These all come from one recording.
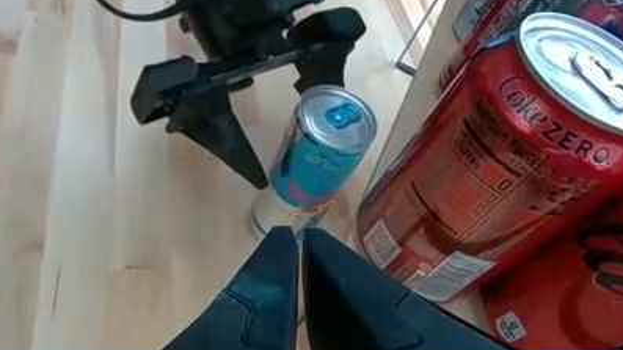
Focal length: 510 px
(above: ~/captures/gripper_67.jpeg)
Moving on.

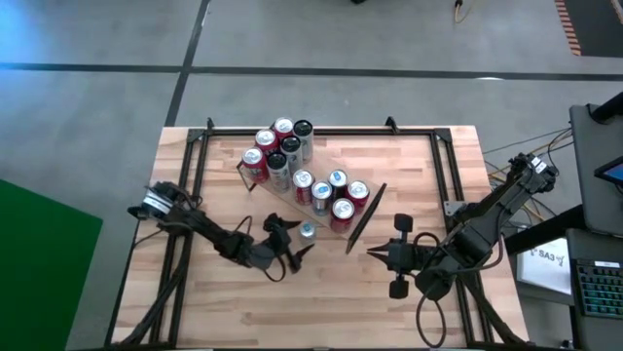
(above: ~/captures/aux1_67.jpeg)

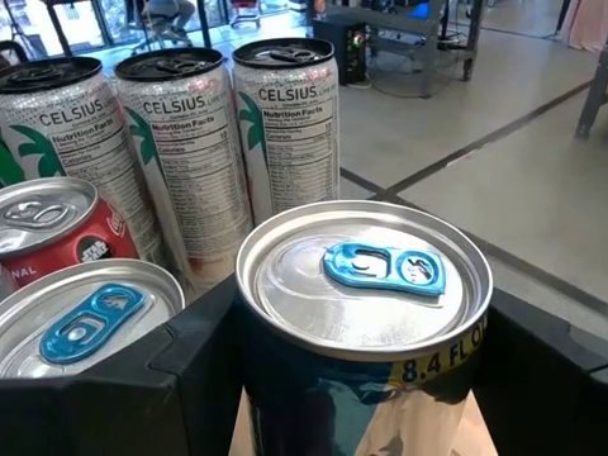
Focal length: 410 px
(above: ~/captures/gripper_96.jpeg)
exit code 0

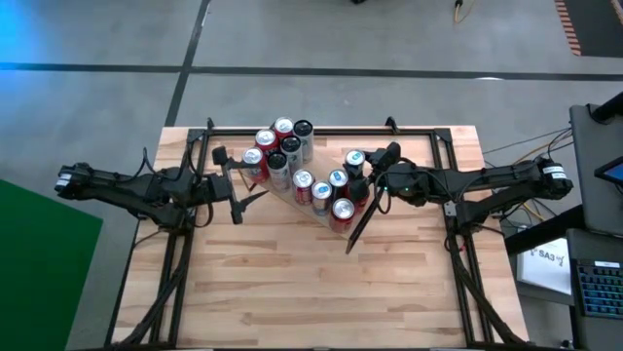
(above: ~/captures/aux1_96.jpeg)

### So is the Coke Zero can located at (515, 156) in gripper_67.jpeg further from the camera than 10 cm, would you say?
yes

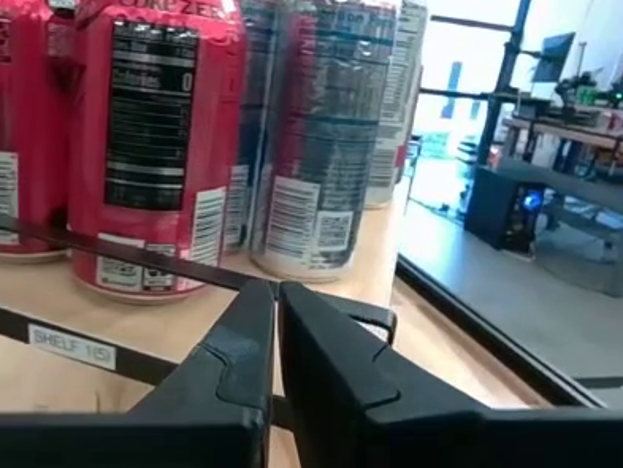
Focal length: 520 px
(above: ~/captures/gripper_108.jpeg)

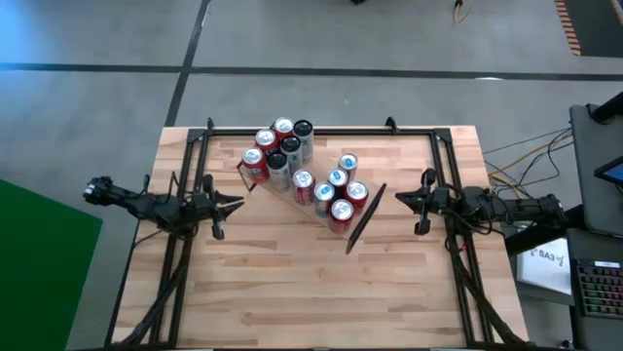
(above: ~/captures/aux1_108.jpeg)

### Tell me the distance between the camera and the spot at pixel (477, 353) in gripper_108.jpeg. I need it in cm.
Roughly 52.0 cm from the viewpoint.

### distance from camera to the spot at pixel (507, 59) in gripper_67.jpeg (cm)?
Roughly 16.8 cm from the viewpoint.

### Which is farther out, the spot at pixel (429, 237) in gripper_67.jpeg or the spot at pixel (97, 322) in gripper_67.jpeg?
The spot at pixel (97, 322) in gripper_67.jpeg lies farther out.

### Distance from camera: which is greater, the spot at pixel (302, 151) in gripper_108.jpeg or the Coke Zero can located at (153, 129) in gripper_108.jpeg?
The spot at pixel (302, 151) in gripper_108.jpeg sits farther back.

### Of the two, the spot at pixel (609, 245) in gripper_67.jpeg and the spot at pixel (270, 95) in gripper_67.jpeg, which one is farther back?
The spot at pixel (270, 95) in gripper_67.jpeg is the more distant one.

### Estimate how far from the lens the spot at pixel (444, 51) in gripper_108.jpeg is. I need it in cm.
That's 454.5 cm.

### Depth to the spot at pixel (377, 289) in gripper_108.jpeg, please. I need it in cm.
26.2 cm.

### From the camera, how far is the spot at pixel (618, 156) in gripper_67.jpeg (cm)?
It's 16.1 cm away.

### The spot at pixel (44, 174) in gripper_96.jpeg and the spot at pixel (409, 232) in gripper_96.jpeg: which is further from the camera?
That would be the spot at pixel (44, 174) in gripper_96.jpeg.

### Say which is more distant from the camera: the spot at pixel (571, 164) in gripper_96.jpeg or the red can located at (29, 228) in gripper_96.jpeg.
The spot at pixel (571, 164) in gripper_96.jpeg, by depth.

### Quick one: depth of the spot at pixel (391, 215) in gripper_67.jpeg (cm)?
Looks like 21.7 cm.

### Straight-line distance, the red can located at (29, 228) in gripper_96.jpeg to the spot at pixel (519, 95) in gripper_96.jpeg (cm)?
That's roughly 350.3 cm.

